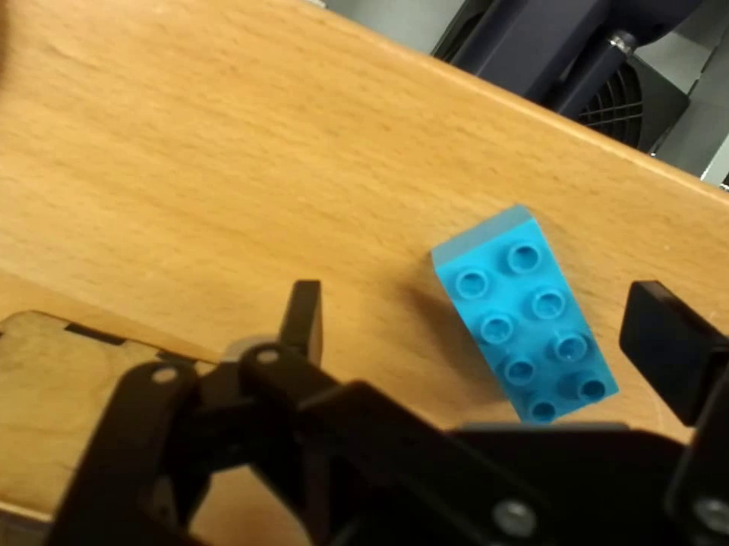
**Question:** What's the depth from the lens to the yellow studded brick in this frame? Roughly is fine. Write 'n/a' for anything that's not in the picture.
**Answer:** n/a

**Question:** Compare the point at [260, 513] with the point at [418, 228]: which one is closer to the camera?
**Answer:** the point at [418, 228]

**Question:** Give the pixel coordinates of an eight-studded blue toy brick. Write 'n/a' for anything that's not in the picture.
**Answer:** [520, 318]

